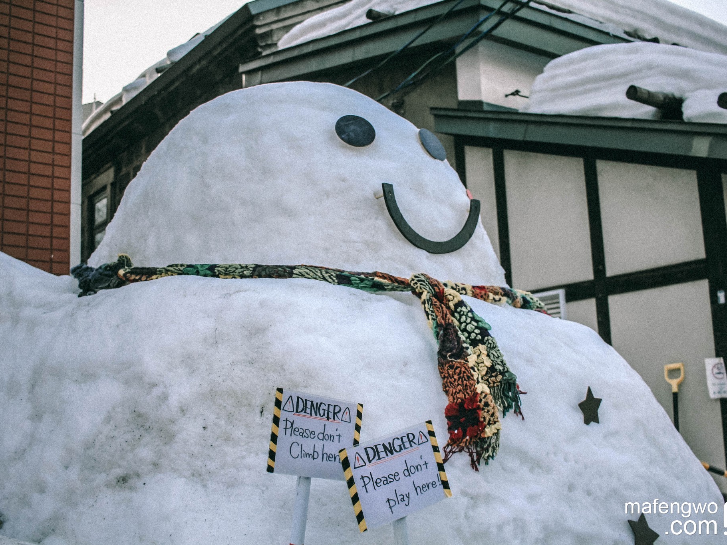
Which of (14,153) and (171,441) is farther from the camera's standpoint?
(14,153)

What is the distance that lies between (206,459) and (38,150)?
5.34m

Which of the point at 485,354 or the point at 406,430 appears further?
the point at 485,354

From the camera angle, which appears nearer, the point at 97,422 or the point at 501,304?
the point at 97,422

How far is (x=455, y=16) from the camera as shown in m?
9.09

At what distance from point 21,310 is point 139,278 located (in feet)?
2.26

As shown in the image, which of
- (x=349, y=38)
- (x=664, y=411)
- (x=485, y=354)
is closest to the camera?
(x=485, y=354)

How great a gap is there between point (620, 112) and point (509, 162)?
56.5 inches

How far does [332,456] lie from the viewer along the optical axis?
8.78 ft

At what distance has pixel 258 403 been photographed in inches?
114

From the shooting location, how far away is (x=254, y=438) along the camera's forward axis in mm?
2827

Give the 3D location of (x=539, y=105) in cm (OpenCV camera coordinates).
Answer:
(223, -212, 872)

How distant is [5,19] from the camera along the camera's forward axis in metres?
6.98

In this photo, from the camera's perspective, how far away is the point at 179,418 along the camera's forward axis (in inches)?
114

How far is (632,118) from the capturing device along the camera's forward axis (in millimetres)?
7220

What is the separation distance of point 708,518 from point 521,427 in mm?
1183

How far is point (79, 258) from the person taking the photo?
22.7 feet

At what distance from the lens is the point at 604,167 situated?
7.79m

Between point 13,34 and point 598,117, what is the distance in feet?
20.3

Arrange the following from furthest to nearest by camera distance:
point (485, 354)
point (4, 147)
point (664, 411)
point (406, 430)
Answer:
point (4, 147) → point (664, 411) → point (485, 354) → point (406, 430)

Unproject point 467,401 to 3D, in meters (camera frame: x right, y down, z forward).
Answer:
(0.45, 0.55, 2.94)

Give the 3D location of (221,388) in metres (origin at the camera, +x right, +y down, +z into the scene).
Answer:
(-0.61, 0.50, 2.93)

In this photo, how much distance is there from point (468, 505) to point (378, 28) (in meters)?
8.15
